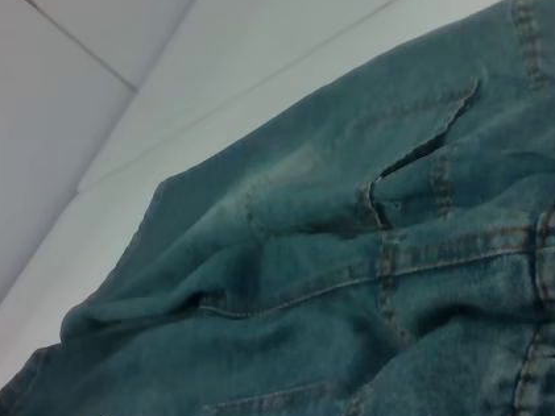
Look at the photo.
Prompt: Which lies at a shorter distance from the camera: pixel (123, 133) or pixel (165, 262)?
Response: pixel (165, 262)

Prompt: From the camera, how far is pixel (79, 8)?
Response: 1097 mm

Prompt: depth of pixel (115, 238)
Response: 752 mm

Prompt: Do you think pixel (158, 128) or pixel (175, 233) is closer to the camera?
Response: pixel (175, 233)

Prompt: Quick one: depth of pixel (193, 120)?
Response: 806 mm

